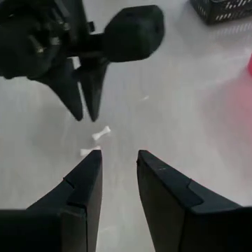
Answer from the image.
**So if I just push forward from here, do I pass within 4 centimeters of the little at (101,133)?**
No

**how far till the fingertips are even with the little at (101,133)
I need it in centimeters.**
17.7

